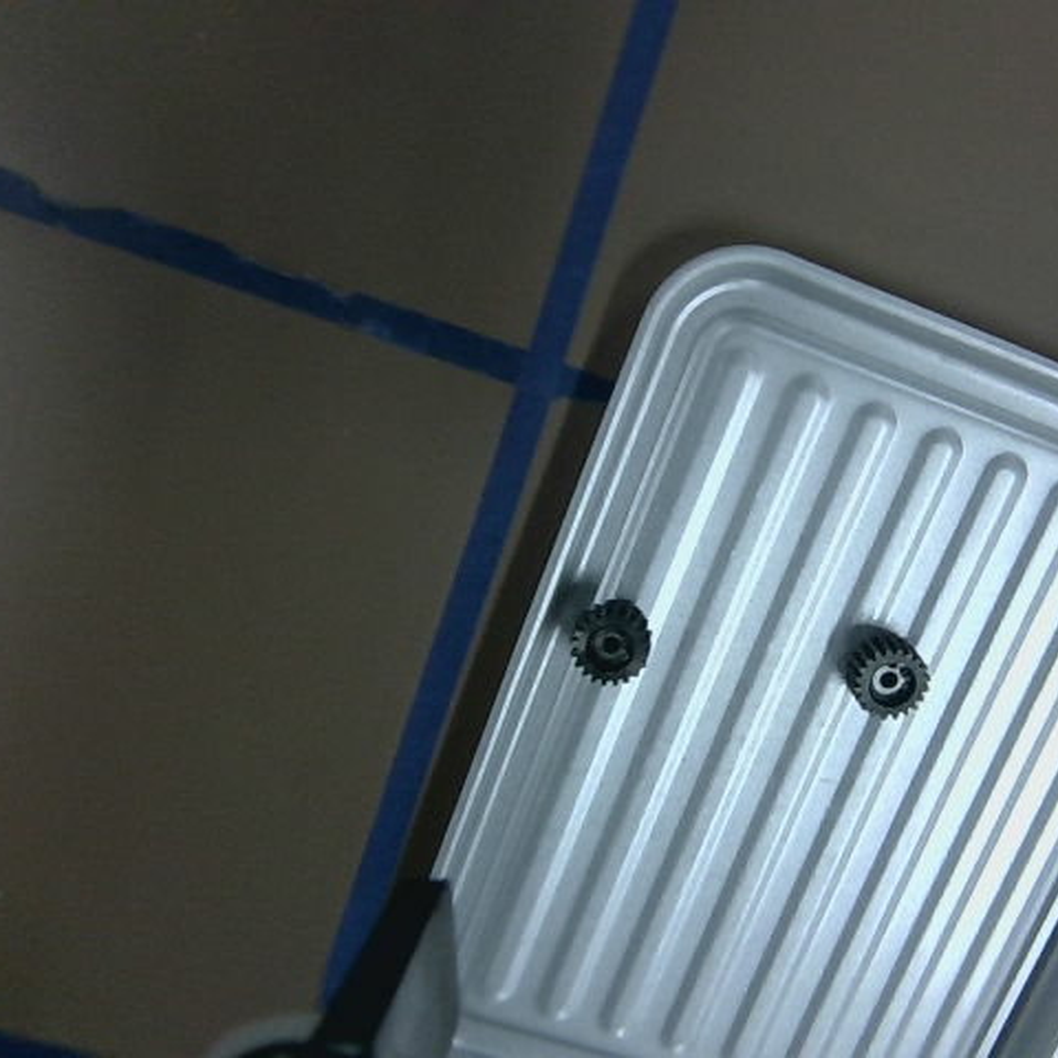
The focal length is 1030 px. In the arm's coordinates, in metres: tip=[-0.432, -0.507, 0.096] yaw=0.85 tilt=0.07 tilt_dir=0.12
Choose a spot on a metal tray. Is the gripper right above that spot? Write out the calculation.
Metal tray: at (702, 858)
Spot straight below the gripper: (707, 688)
Offset right in the picture ≈ -0.002 m
Offset up in the picture ≈ -0.049 m
Picture right, in the arm's axes = (cos(yaw), sin(yaw)) = (cos(0.85), sin(0.85)) = (0.660, 0.751)
Picture up, in the arm's axes = (-sin(yaw), cos(yaw)) = (-0.751, 0.660)
Move = offset right × picture right + offset up × picture up = -0.002 × (0.660, 0.751) + (-0.049) × (-0.751, 0.660) = (0.035, -0.034) m
Goal = tip + move = (-0.432, -0.507) + (0.035, -0.034) = (-0.397, -0.541) m
Length of the move = √(0.035² + (-0.034)²) = 0.049 m
Lined up (within 0.02 m)? 0.049 ≥ 0.02, so no
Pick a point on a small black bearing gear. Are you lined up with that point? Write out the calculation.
Small black bearing gear: at (607, 638)
Spot straight below the gripper: (707, 688)
Offset right in the picture ≈ -0.025 m
Offset up in the picture ≈ 0.015 m
Picture right, in the arm's axes = (cos(yaw), sin(yaw)) = (cos(0.85), sin(0.85)) = (0.660, 0.751)
Picture up, in the arm's axes = (-sin(yaw), cos(yaw)) = (-0.751, 0.660)
Move = offset right × picture right + offset up × picture up = -0.025 × (0.660, 0.751) + 0.015 × (-0.751, 0.660) = (-0.028, -0.009) m
Goal = tip + move = (-0.432, -0.507) + (-0.028, -0.009) = (-0.460, -0.516) m
Length of the move = √((-0.028)² + (-0.009)²) = 0.029 m
Lined up (within 0.02 m)? 0.029 ≥ 0.02, so no
